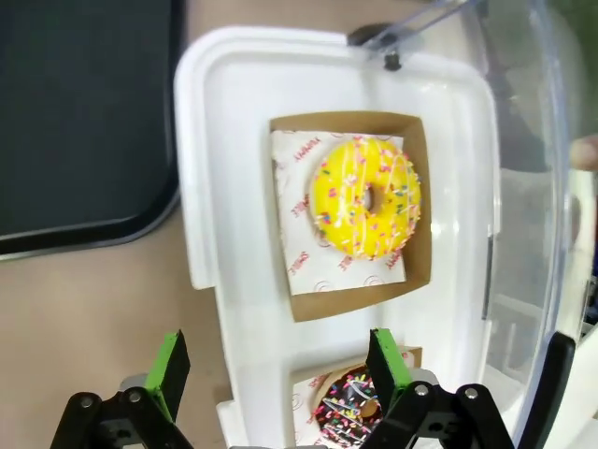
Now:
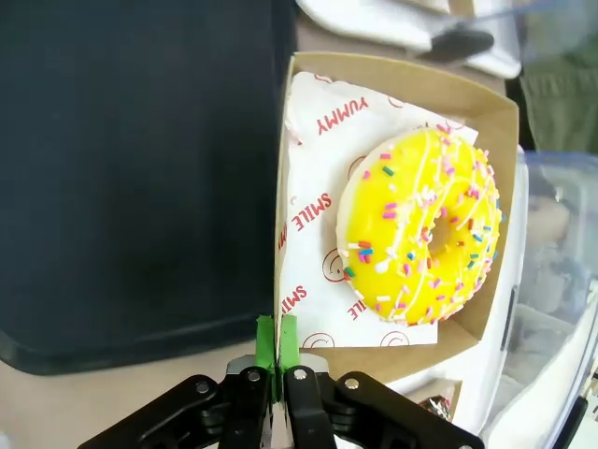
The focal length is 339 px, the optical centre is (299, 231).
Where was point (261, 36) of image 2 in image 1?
out of view
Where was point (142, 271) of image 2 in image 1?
[33, 167]
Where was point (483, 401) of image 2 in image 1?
hidden
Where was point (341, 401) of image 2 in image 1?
on the gripper
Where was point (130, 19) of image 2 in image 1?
out of view
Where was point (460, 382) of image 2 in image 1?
[419, 351]
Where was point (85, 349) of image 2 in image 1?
out of view
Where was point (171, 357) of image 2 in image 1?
[46, 254]
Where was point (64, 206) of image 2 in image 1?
out of view
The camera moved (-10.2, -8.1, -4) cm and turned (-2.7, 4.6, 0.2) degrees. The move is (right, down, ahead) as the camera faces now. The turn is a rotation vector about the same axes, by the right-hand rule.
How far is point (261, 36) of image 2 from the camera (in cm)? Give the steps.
Same point in image 1: out of view, so can't triangulate
Depth by eye ≈ 21.5 cm
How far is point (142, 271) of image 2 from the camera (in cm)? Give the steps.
Same point in image 1: (33, 167)
Lens distortion: too large to triangulate
Depth by eye ≈ 21.0 cm
